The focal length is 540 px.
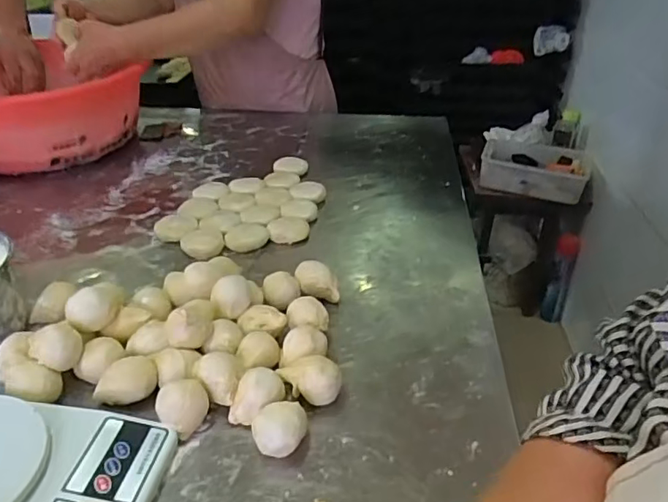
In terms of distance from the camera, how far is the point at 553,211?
159.0 cm

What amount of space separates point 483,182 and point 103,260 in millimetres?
1166

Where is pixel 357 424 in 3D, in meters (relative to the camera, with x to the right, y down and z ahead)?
(0.021, 0.152, 0.472)

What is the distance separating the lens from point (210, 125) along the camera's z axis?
111.6 cm

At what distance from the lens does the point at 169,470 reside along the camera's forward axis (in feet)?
1.43

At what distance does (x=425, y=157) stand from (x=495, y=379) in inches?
19.92

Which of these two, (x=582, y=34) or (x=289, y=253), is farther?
(x=582, y=34)

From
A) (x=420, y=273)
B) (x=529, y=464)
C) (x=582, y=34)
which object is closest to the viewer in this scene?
(x=529, y=464)

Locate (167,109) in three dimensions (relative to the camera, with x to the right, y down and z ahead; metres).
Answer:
(-0.373, -0.316, 1.199)

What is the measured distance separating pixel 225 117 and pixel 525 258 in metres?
1.03

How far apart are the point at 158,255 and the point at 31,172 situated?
1.266 feet

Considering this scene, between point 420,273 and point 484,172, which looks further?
point 484,172

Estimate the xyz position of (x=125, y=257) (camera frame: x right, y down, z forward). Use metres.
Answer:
(-0.269, 0.008, 0.694)

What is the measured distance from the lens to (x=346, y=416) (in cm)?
48.1

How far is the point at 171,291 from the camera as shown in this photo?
58.0 centimetres

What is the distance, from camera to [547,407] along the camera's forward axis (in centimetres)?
34.7

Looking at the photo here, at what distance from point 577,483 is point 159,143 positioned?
944 mm

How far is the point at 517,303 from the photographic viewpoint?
5.606ft

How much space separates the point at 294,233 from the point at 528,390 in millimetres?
1322

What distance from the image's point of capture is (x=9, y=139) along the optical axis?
867 mm

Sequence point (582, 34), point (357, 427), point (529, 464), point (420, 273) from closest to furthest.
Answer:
point (529, 464) → point (357, 427) → point (420, 273) → point (582, 34)

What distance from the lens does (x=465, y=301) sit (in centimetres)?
60.7

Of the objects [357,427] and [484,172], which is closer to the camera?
[357,427]
